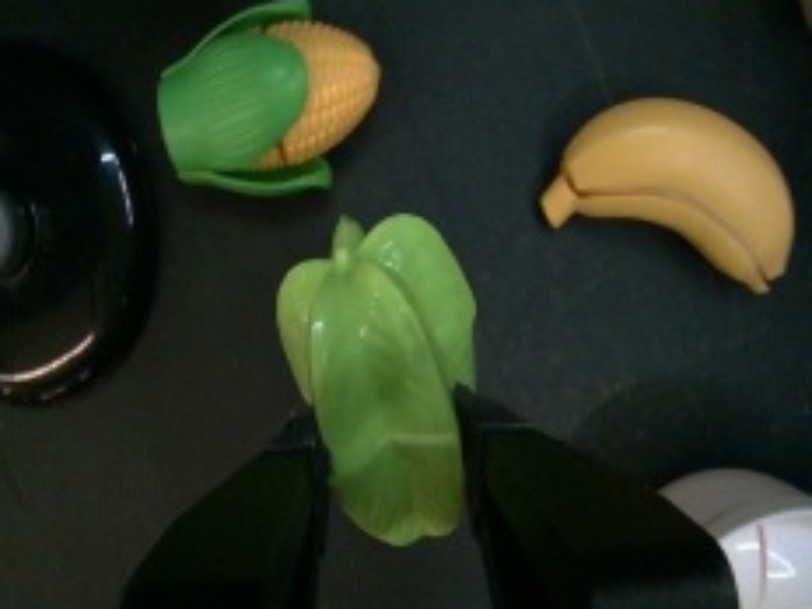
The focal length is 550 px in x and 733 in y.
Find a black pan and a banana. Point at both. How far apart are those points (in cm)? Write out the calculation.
Black pan: at (19, 218), depth ≈ 20.9 cm
Banana: at (680, 183), depth ≈ 19.9 cm
Difference in the image plane ≈ 24.7 cm
Depth difference = 20.9 - 19.9 = 1.0 cm
Total distance = sqrt(difference in the image plane^2 + depth difference^2) = sqrt(24.7^2 + 1.0^2) = 24.7 cm
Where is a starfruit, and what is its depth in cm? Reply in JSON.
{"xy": [379, 365], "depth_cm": 12.3}
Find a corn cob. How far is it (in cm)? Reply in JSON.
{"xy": [271, 92], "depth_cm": 18.2}
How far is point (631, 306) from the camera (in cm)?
22.1
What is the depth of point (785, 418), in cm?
22.2
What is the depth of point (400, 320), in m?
0.121
